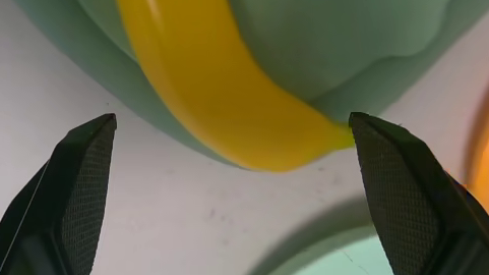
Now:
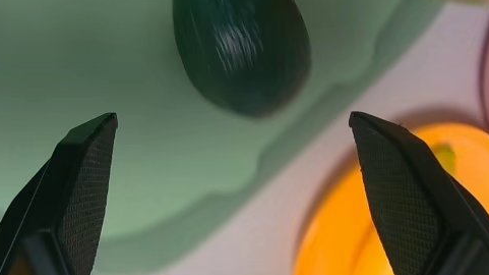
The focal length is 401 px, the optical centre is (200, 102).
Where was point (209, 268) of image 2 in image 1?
hidden
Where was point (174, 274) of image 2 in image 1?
[333, 166]
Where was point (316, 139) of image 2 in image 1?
out of view
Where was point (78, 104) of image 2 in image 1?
out of view
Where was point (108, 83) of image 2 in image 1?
out of view
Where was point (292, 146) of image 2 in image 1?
[479, 2]
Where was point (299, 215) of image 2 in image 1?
[477, 96]
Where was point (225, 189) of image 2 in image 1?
[398, 58]
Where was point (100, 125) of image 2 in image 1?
on the gripper
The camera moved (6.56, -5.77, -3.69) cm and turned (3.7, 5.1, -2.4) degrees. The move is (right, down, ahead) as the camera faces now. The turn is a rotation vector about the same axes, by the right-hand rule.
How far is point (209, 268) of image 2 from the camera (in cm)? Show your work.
In image 1: hidden, so can't triangulate
Depth ≈ 25.5 cm
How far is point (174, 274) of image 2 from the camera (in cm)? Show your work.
In image 1: (333, 166)
Lens distortion: small
With the camera's turn undone = (333, 166) rotated by (-3.7, -5.1, 2.4) degrees = (293, 196)
Disparity in x = 293 - 174 = 119 px
Pixels from centre = 293 - 200 = 93 px
Depth = (focal length * move right - pixels from centre * move ahead) / disparity = (401 * 6.56 - 93 * (-3.69)) / 119 = (2630.56 - (-343.17)) / 119 = 2973.73 / 119 = 25.0 cm
